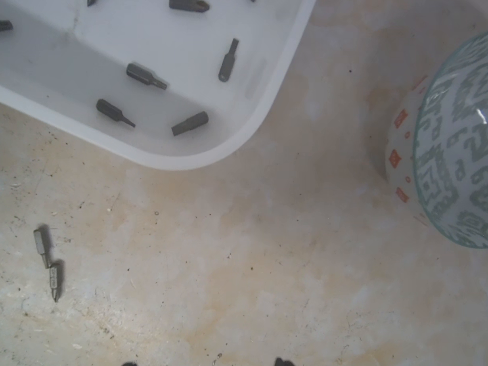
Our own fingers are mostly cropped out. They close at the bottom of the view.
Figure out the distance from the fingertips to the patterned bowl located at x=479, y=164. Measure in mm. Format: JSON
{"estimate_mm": 244}
